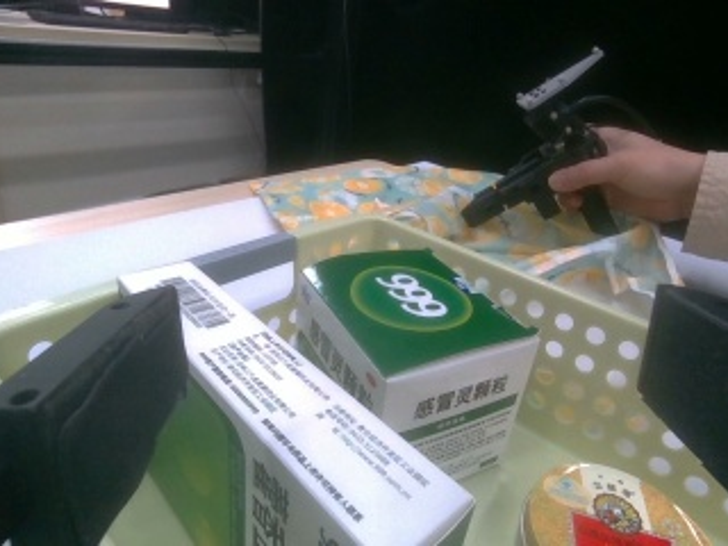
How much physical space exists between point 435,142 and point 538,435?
1.093 metres

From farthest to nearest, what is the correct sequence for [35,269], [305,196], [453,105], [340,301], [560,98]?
[453,105] → [305,196] → [560,98] → [35,269] → [340,301]

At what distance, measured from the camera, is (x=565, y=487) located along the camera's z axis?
0.660ft

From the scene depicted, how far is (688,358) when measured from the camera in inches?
3.16

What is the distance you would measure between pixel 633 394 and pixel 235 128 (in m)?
1.755

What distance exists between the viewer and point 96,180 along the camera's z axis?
1.507m

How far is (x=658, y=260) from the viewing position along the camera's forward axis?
0.415 meters

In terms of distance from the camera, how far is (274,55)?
1377mm

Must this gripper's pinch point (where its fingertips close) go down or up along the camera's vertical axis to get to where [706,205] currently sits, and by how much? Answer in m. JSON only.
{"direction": "up", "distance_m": 0.061}

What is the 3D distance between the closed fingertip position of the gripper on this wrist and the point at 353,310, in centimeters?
9.3

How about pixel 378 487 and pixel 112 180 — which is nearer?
pixel 378 487

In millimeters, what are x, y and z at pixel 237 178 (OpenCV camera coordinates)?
(-480, -359, 1867)

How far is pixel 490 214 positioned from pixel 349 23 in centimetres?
118.9

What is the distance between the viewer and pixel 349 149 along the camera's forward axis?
1.581m

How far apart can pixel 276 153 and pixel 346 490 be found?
5.011 feet

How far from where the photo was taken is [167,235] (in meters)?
0.422

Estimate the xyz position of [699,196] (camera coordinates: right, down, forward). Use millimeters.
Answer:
(273, -62, 399)

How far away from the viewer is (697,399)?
78 mm

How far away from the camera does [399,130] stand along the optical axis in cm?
136.8

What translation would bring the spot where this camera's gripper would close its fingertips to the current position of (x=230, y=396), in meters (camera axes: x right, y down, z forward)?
(-0.046, 0.026, 0.018)

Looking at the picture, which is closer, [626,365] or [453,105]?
[626,365]

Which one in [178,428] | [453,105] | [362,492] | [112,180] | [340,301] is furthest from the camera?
[112,180]

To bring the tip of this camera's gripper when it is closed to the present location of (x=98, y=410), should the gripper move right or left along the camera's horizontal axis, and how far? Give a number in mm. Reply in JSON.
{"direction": "left", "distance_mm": 45}

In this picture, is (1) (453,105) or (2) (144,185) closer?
(1) (453,105)

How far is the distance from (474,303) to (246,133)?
1.750 m

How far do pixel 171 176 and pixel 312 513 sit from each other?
5.705 ft

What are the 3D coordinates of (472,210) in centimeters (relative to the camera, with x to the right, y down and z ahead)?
(10.7, -6.2, 49.1)
